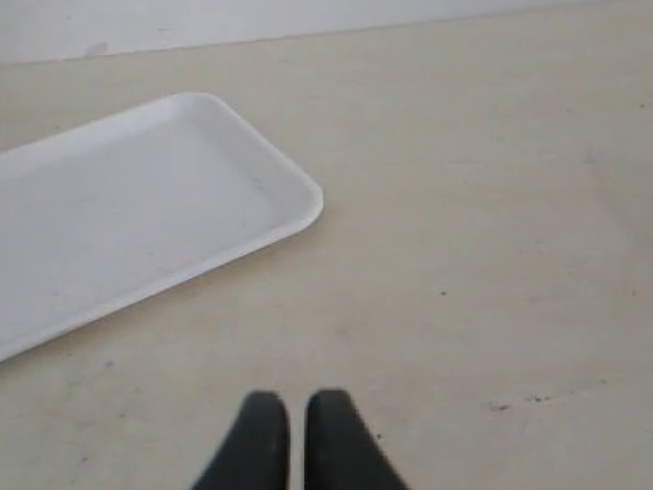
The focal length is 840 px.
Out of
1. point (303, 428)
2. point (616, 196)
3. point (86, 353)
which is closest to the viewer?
point (303, 428)

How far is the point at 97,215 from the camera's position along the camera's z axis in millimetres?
480

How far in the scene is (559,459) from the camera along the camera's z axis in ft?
1.034

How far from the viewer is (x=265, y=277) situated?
0.419 metres

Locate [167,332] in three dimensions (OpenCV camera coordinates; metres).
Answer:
(-0.074, 0.041, 0.395)

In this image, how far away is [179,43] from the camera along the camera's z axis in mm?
651

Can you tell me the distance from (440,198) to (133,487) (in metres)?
0.221

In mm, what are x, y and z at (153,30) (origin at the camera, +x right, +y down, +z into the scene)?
(-132, -165, 643)

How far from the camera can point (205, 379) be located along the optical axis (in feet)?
1.208

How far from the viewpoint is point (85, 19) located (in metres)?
0.636

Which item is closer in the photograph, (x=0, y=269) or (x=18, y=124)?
(x=0, y=269)

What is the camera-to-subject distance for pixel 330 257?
0.426 m

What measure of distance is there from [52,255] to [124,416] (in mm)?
135

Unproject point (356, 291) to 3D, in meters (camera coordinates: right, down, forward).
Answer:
(0.014, 0.022, 0.403)

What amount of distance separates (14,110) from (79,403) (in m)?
0.312

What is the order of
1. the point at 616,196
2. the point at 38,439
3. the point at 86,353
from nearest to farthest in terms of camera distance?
the point at 38,439 < the point at 86,353 < the point at 616,196

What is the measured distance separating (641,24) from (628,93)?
10.3 cm

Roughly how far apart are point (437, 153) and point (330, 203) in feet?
0.242

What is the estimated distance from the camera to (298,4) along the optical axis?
0.629m

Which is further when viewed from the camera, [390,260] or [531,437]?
[390,260]

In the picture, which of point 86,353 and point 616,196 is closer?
point 86,353

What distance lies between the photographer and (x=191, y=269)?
16.78 inches

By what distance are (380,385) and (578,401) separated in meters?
0.078
